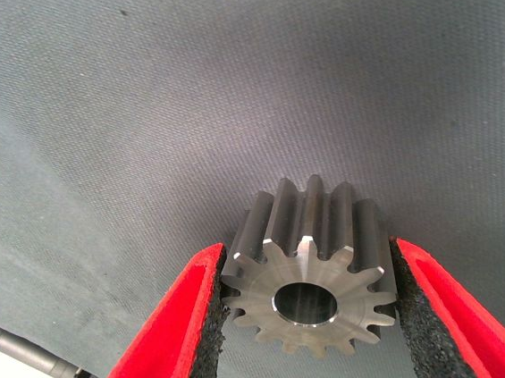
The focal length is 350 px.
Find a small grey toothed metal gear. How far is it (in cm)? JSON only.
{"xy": [307, 271], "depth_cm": 7.4}
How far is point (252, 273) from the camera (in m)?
0.077
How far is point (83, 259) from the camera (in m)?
0.121
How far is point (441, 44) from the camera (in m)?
0.068
